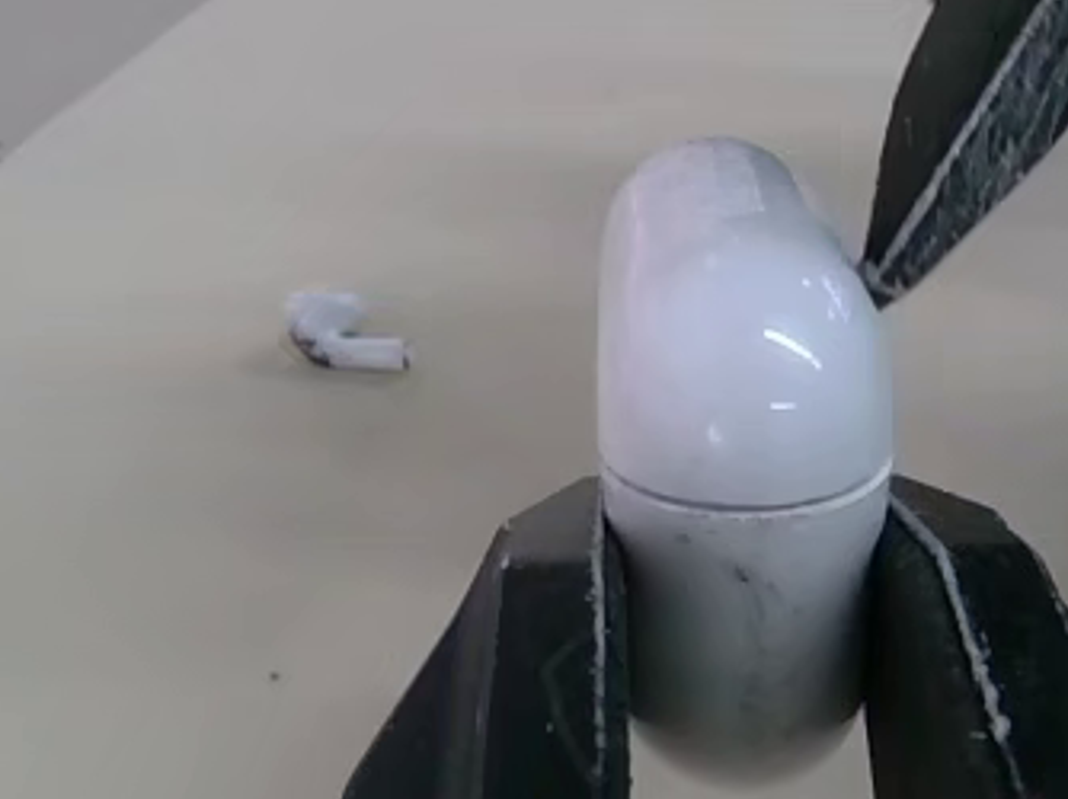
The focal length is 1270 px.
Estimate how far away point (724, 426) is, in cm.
7.8
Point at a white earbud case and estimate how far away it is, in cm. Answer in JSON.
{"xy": [740, 394], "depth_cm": 7.8}
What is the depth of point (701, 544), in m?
0.080
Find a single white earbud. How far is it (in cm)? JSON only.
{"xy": [343, 343], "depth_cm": 26.0}
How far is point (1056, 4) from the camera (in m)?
0.106
